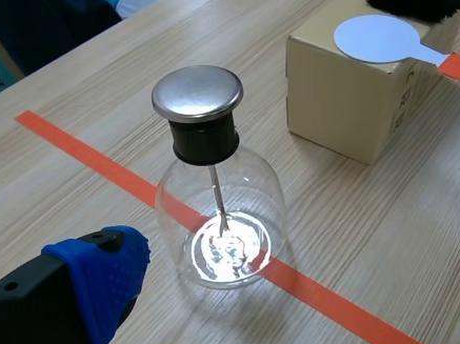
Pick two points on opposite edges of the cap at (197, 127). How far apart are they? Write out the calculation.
Actual span ~ 5.5 cm
Edges: (197, 66), (197, 164)
Apparent span = 164 - 66 = 98 px
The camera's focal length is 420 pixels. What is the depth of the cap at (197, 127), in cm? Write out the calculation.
Distance from the camera = focal length * actual span / apparent span = 420 * 5.5 / 98 = 23.6 cm
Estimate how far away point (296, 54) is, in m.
0.350
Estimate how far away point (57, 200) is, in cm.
38.6
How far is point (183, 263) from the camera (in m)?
0.297
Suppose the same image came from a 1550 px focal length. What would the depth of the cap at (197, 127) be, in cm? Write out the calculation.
Distance from the camera = focal length * actual span / apparent span = 1550 * 5.5 / 98 = 87.0 cm
